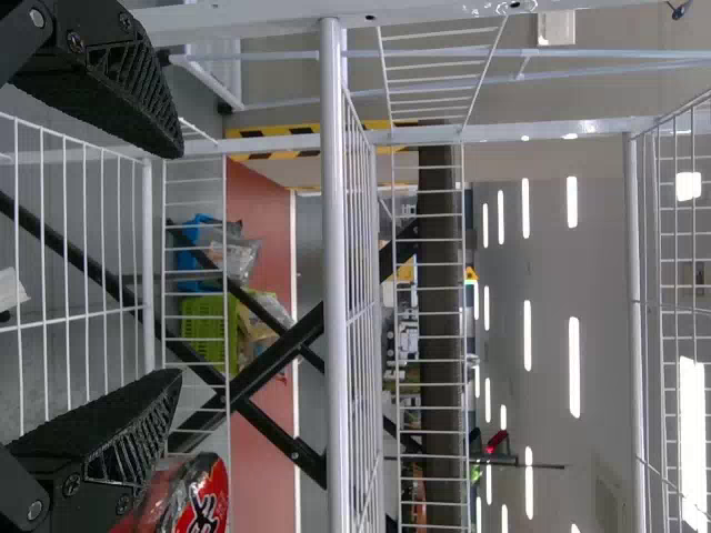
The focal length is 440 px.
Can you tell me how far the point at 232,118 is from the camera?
1.608 m

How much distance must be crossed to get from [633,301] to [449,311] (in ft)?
0.616

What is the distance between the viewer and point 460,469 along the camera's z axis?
0.481 metres

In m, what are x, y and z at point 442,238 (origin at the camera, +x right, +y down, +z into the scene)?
(0.101, -0.028, 0.501)

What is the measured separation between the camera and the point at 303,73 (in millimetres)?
1560

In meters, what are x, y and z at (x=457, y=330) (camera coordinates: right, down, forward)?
(0.115, 0.077, 0.490)

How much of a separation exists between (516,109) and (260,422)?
1272mm

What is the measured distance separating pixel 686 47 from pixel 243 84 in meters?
1.471

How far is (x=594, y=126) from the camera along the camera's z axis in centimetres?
45.5

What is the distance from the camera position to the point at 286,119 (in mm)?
1573

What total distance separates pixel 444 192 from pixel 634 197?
196 mm

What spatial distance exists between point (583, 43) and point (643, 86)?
0.233m

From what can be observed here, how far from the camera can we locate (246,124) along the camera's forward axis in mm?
1599

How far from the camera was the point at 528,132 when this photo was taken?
1.520 feet

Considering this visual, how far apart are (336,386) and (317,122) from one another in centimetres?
143.2

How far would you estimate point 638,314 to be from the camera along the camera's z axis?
44.5 cm

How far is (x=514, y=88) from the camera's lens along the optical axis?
144.1cm

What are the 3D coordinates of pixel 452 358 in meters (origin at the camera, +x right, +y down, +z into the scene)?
(0.111, 0.108, 0.492)
